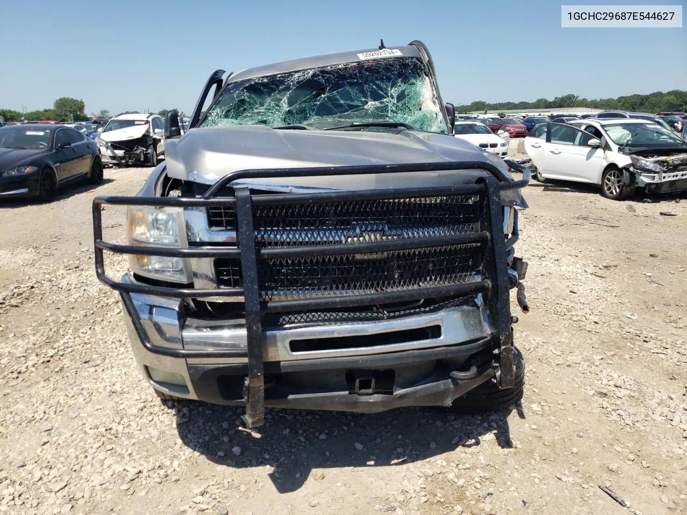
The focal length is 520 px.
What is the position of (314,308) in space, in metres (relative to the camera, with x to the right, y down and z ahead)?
(-0.12, 0.20, 2.10)

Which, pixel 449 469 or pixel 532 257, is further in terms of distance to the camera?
pixel 532 257

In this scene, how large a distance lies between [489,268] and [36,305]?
4.22 m

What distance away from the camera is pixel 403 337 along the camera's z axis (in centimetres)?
226

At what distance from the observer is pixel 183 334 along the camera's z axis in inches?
84.0

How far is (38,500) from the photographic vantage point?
238 cm

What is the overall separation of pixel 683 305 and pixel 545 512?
333 cm

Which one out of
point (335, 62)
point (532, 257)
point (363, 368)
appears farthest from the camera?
point (532, 257)

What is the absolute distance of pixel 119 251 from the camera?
2203 mm

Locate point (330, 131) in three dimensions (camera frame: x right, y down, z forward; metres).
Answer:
(-0.08, -0.76, 3.12)

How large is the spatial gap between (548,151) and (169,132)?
1039cm

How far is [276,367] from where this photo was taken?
2.13 meters

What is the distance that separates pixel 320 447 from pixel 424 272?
117cm

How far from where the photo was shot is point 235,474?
257 cm

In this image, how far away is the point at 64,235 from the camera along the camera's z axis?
753cm

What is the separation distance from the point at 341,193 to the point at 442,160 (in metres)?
0.62

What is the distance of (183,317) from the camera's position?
7.16 feet

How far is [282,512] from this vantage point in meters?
2.34

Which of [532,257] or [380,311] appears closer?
[380,311]

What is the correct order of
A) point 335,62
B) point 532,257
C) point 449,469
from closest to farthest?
point 449,469, point 335,62, point 532,257

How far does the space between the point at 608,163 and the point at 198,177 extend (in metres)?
10.6

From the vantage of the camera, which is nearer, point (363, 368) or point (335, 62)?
point (363, 368)

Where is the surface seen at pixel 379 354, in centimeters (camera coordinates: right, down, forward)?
(15, 41, 217)
